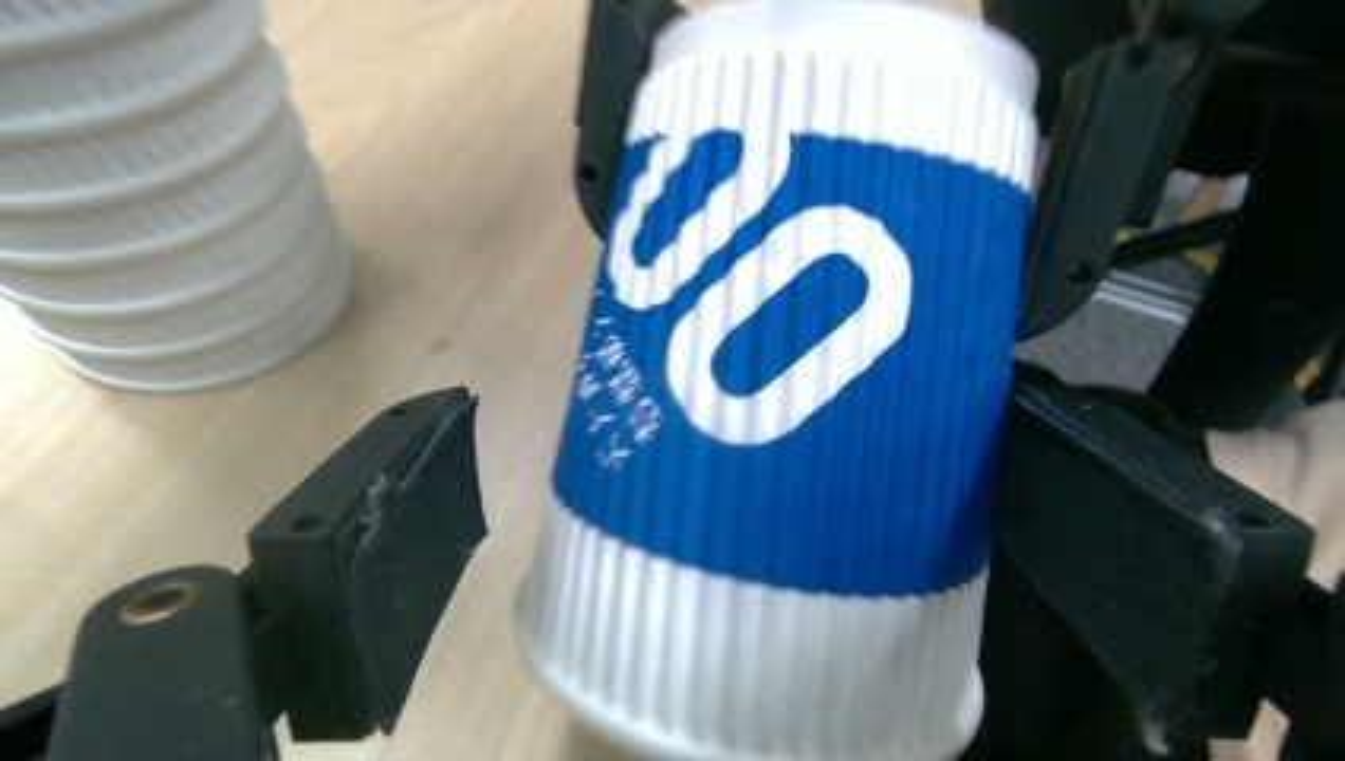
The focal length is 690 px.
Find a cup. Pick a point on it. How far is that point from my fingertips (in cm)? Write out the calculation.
Where the fingertips would meet: at (731, 426), depth ≈ 11.4 cm
Cup: at (753, 591), depth ≈ 8.1 cm
Forward = object depth - fingertip depth = 8.1 - 11.4 = -3.3 cm
Right of the fingertips ≈ 0.0 cm
Down from the fingertips ≈ 1.7 cm
Straight-line distance = sqrt(forward^2 + right^2 + down^2) = sqrt((-3.3)^2 + 0.0^2 + 1.7^2) = 3.7 cm
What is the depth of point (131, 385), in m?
0.175
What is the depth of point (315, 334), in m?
0.193
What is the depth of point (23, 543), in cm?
15.3
